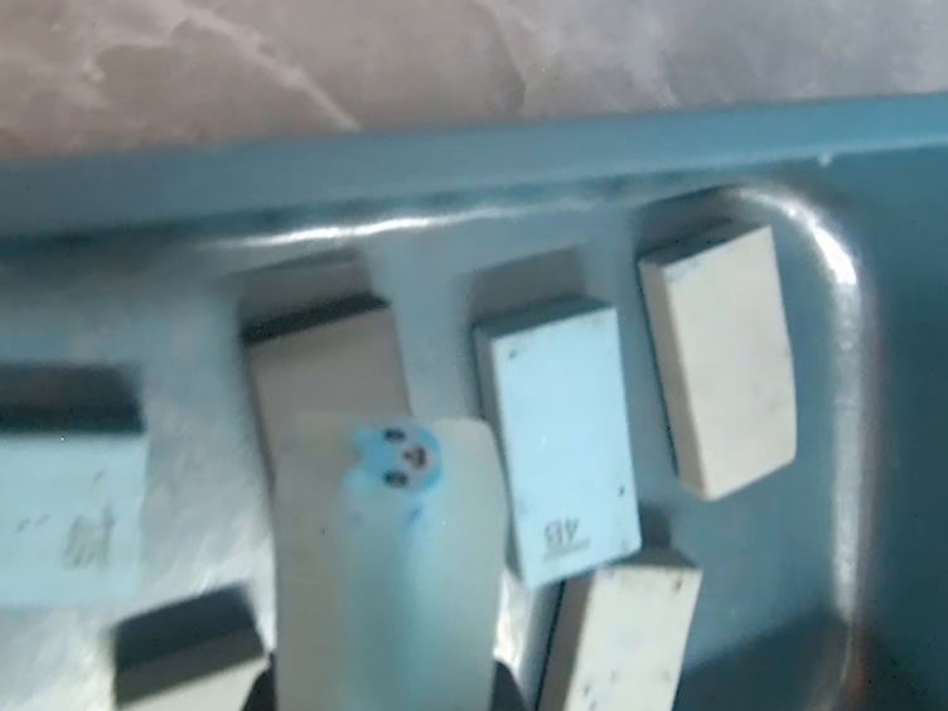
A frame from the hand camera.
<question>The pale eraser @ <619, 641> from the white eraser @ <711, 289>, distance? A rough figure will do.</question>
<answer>It's about 64 mm.</answer>
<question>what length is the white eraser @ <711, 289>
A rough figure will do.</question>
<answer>It measures roughly 47 mm.</answer>
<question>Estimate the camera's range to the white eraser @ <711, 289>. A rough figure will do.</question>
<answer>I'd estimate 156 mm.</answer>
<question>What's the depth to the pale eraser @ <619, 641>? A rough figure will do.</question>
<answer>The depth is 159 mm.</answer>
